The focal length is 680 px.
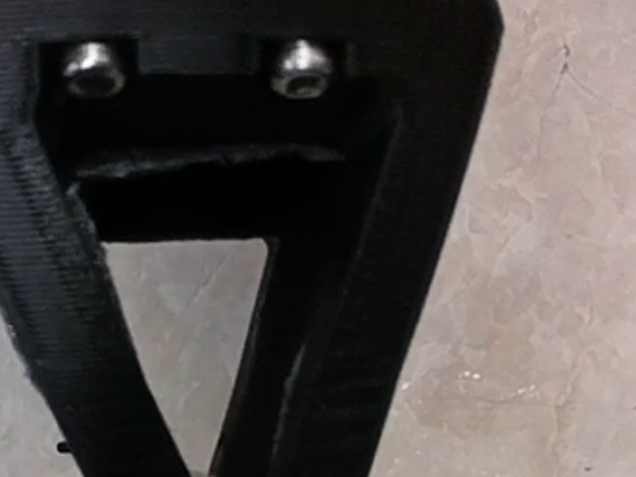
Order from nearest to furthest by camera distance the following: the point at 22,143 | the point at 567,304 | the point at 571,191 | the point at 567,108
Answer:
the point at 22,143, the point at 567,304, the point at 571,191, the point at 567,108

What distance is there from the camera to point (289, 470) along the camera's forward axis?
6.6 centimetres

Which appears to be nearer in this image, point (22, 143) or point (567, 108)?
point (22, 143)

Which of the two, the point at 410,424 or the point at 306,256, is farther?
the point at 410,424

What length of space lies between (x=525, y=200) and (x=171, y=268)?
0.625 ft

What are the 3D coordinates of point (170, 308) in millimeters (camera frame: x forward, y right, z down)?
(355, -79, 37)

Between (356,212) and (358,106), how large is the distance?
0.034ft

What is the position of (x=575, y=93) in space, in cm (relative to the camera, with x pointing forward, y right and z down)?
(31.8, 12.9, -7.2)

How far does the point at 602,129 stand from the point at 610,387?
0.12 meters

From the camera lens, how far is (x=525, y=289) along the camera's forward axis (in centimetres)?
28.2

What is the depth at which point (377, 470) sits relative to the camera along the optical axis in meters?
0.27

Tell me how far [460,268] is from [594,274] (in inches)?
2.37

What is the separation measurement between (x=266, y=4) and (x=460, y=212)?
26.9 cm

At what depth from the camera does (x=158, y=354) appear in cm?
34.3

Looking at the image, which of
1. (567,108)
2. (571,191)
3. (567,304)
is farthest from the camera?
(567,108)

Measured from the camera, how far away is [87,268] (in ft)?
0.19

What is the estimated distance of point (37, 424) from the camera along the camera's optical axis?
354mm

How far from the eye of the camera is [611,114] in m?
0.30

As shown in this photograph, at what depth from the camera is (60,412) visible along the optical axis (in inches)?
2.36

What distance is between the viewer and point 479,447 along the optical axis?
0.26 meters

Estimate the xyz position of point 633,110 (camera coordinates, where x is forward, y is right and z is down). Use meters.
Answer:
(0.301, 0.152, -0.062)
